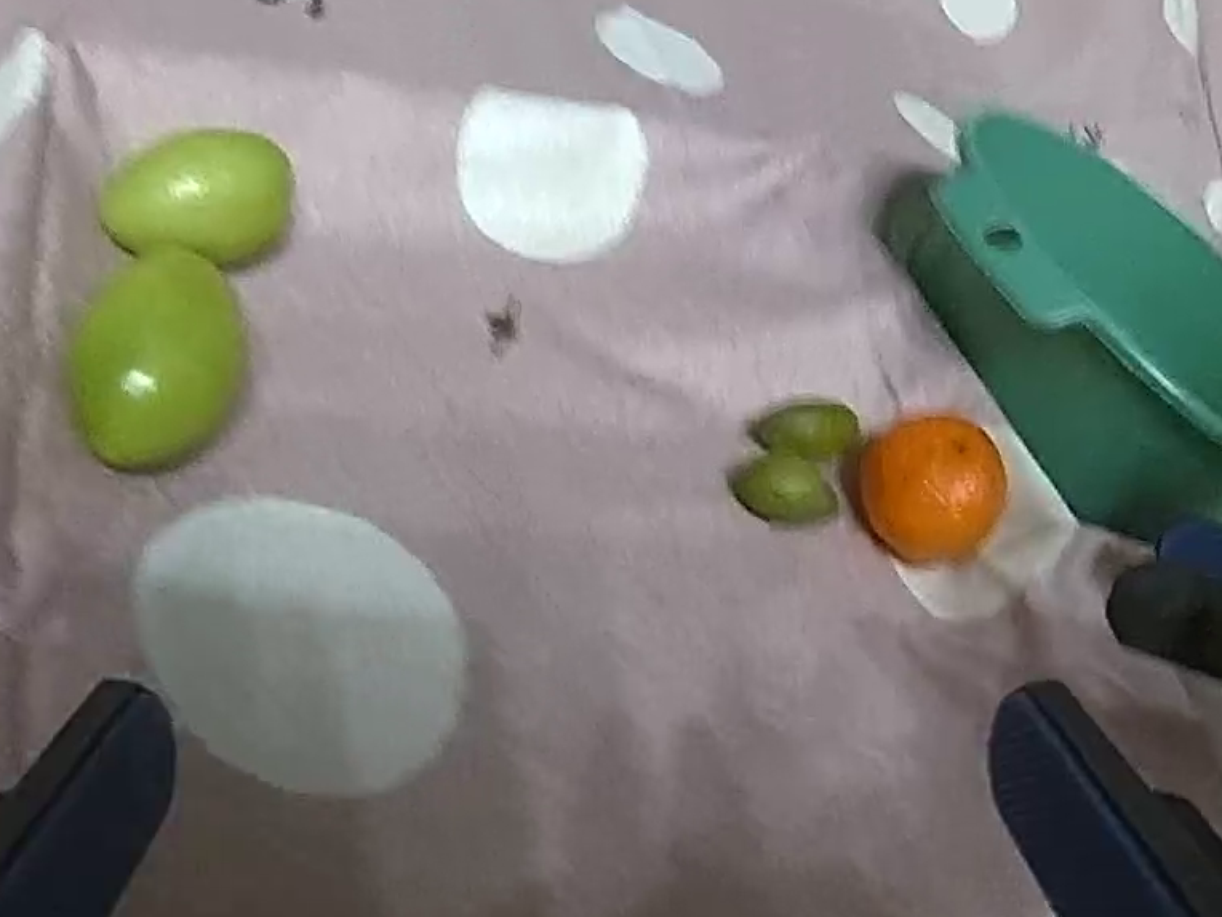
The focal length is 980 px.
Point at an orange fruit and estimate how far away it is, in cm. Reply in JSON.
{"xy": [931, 480], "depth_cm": 25.7}
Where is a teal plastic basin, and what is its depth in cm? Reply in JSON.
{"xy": [1154, 386], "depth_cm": 25.6}
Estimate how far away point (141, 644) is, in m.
0.160
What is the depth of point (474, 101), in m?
0.299
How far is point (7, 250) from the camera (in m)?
0.183
